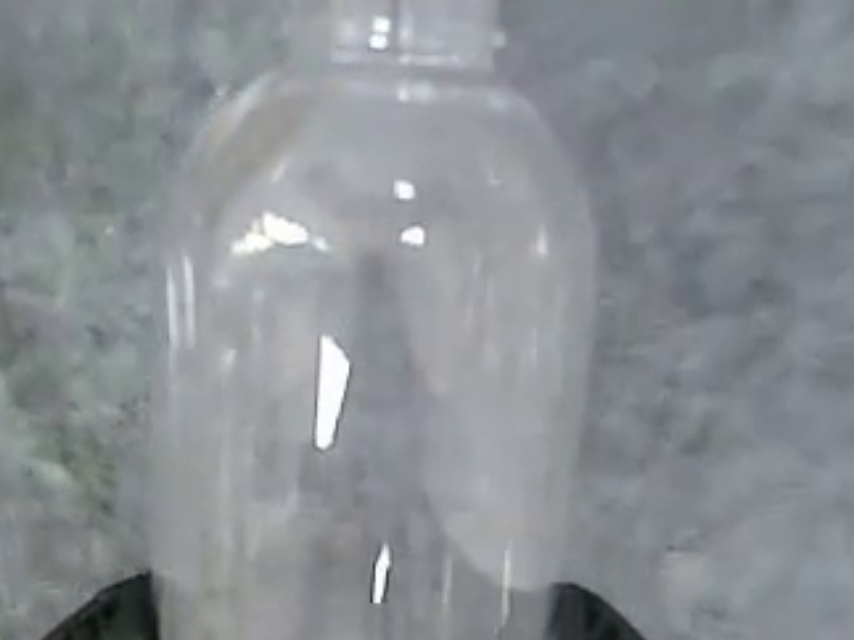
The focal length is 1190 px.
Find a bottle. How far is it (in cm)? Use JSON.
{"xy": [382, 249], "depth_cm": 14.8}
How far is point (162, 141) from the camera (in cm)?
16.0
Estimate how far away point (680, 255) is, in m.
0.17
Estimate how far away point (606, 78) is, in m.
0.17
